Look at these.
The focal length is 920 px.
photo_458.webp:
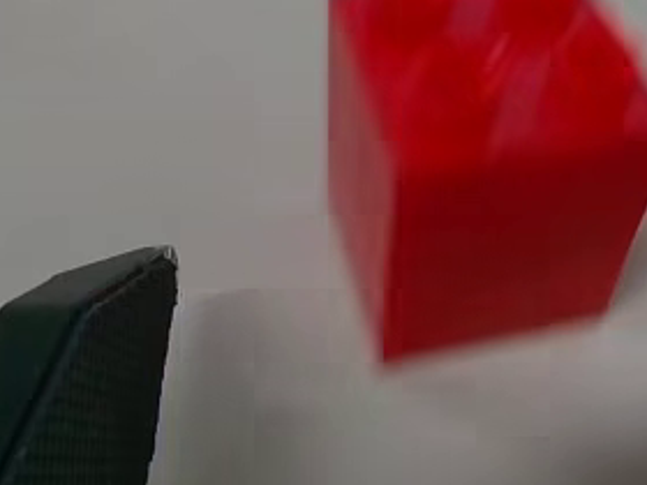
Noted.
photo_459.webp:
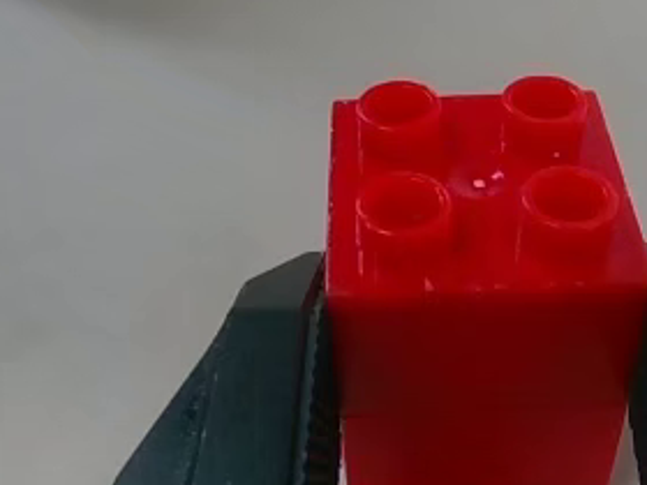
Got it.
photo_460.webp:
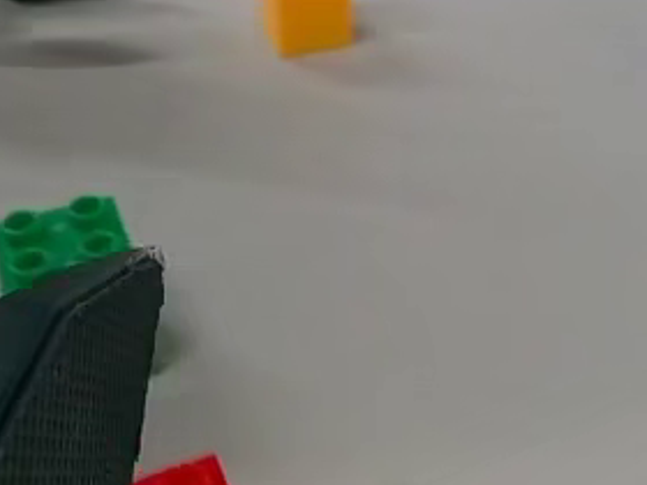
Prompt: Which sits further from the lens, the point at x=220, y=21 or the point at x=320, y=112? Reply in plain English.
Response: The point at x=220, y=21, it's more distant.

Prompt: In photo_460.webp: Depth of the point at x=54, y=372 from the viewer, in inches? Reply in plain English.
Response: 3 in, roughly.

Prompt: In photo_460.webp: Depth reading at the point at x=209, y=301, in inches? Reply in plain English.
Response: The depth is 10 in.

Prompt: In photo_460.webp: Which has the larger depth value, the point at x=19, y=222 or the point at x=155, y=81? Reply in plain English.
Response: That would be the point at x=155, y=81.

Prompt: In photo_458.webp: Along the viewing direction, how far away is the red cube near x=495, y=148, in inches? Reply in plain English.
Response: Approximately 3 in.

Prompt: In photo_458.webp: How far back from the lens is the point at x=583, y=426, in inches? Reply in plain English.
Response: 4 in or so.

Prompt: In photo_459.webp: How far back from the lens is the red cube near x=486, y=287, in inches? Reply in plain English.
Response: Depth: 3 in.

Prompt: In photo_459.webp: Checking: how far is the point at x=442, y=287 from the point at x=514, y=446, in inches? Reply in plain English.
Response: 1 in

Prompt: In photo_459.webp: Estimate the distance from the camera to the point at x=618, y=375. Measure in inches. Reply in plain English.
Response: It's roughly 3 in from the lens.

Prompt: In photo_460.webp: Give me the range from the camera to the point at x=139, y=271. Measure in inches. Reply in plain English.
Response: It's 4 in away.

